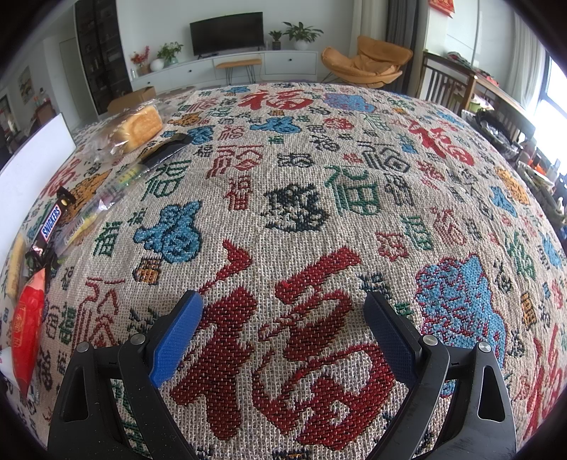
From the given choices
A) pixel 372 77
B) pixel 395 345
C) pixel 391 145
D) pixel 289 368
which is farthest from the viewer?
pixel 372 77

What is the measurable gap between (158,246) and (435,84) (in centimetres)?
231.8

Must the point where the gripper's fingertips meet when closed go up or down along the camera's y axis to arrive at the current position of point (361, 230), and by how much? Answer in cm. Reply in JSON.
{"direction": "up", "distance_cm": 3.9}

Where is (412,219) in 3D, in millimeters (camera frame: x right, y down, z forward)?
(104, -12, 149)

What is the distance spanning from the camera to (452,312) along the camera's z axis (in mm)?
102

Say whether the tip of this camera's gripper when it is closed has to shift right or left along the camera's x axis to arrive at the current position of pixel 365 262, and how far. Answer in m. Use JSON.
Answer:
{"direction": "right", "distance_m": 0.052}

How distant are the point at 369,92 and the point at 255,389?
513 millimetres

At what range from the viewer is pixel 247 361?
0.10 metres

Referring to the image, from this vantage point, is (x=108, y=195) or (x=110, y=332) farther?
(x=108, y=195)

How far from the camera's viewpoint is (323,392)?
0.09 m

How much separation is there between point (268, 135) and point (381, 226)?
15.7 cm

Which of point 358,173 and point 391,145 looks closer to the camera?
point 358,173

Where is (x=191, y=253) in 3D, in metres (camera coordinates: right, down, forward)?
(-0.058, 0.013, 0.134)

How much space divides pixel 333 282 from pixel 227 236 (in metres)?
0.07

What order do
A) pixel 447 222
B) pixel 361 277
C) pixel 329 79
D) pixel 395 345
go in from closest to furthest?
pixel 395 345 → pixel 361 277 → pixel 447 222 → pixel 329 79

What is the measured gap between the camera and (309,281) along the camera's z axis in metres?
0.12

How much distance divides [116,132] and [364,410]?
0.34m

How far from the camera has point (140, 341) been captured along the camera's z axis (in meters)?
0.06

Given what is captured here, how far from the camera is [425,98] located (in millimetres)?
1468

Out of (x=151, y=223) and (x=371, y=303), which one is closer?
(x=371, y=303)

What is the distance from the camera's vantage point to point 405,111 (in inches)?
12.04

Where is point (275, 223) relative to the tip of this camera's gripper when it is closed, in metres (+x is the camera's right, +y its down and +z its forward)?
(-0.005, -0.044, 0.019)

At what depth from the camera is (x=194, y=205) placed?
0.16m

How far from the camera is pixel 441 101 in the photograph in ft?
4.20

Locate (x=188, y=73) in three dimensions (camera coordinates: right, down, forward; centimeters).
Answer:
(-109.2, -192.7, 191.6)

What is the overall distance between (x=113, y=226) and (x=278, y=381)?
6.93 inches

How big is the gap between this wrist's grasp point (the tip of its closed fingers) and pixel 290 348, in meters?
0.04
